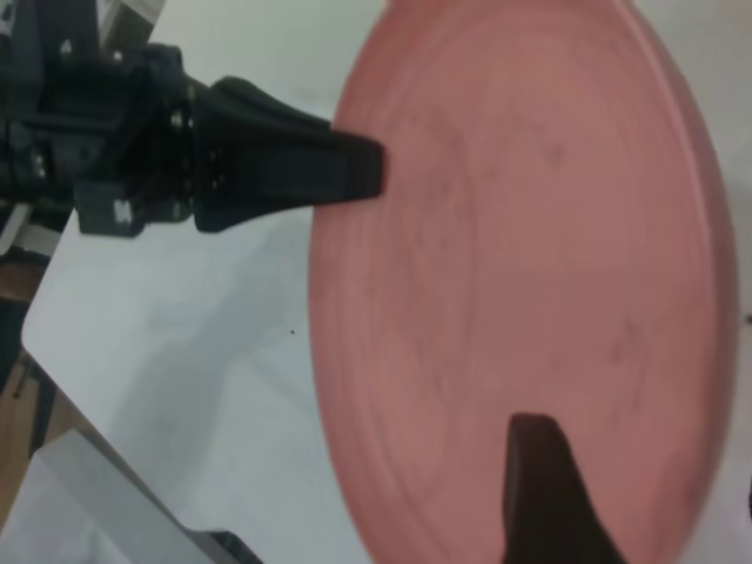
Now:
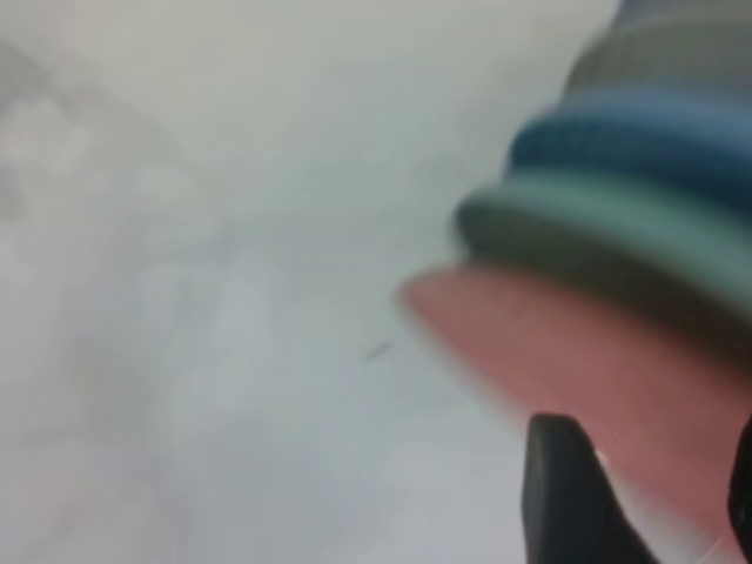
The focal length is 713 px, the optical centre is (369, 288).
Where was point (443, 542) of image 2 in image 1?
out of view
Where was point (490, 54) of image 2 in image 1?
out of view
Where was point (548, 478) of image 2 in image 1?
on the gripper
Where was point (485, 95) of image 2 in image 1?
out of view
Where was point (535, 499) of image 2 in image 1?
on the gripper
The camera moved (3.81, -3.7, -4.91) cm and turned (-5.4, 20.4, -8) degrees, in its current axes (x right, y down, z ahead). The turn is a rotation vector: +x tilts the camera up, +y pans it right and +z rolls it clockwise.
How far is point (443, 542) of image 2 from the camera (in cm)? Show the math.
In image 1: out of view, so can't triangulate
Estimated depth ≈ 35.9 cm
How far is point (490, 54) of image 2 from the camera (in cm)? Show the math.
In image 1: out of view, so can't triangulate
Estimated depth ≈ 42.6 cm
